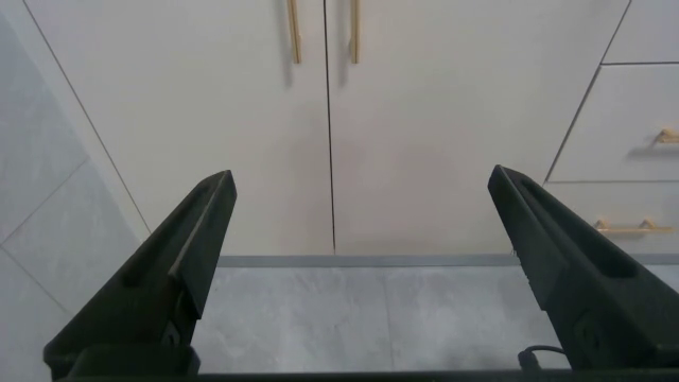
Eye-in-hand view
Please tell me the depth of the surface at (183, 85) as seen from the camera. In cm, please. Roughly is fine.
Somewhere near 53 centimeters.
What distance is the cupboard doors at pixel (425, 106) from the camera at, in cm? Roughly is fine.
About 54 centimeters.
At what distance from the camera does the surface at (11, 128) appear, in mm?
478 millimeters, roughly.
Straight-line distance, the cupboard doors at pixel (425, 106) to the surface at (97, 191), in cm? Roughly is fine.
Approximately 60 centimeters.
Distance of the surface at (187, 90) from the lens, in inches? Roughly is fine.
Roughly 21 inches.
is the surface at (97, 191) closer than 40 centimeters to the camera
No
